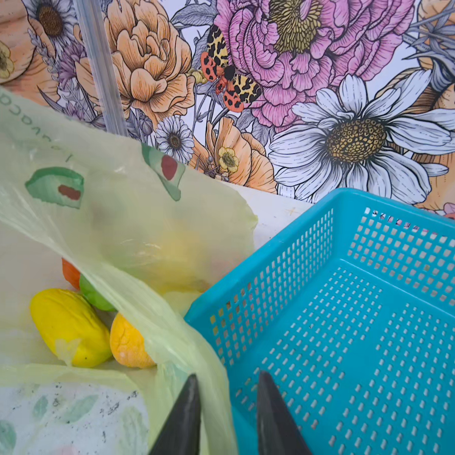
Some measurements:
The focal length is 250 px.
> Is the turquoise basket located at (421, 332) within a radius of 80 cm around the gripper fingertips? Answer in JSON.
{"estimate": true}
